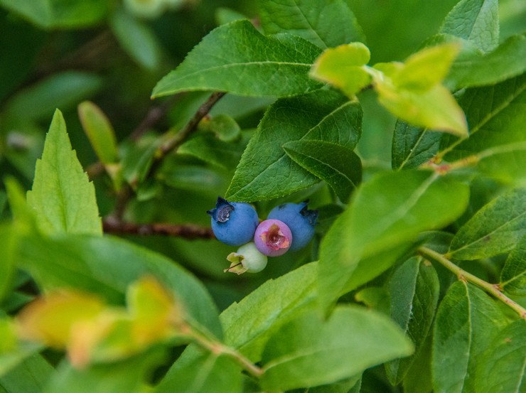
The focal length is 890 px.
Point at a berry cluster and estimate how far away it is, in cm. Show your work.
Position in the image: (261, 234)
Edge pixels: (214, 234), (313, 228)
Size in the image = √((313 - 214)² + (234 - 228)²) = 99 px
Physical size ≈ 1.7 cm
Distance from the camera = focal length · physical size / size in the image = 890 · 1.7 / 99 = 15.3 cm
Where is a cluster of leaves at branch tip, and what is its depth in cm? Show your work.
Position in the image: (102, 322)
Edge pixels: (17, 329), (183, 316)
Size in the image = √((183 - 17)² + (329 - 316)²) = 167 px
Physical size ≈ 2.1 cm
Distance from the camera = focal length · physical size / size in the image = 890 · 2.1 / 167 = 11.2 cm
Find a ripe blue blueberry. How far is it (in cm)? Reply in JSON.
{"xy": [233, 222], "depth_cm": 15.5}
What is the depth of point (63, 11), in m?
0.229
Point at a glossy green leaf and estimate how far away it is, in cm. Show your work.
Position in the image: (113, 272)
Edge pixels: (20, 246), (211, 299)
Size in the image = √((211 - 20)² + (299 - 246)²) = 198 px
Physical size ≈ 2.7 cm
Distance from the camera = focal length · physical size / size in the image = 890 · 2.7 / 198 = 12.1 cm
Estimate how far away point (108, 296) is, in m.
0.122
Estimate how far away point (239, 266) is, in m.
0.158
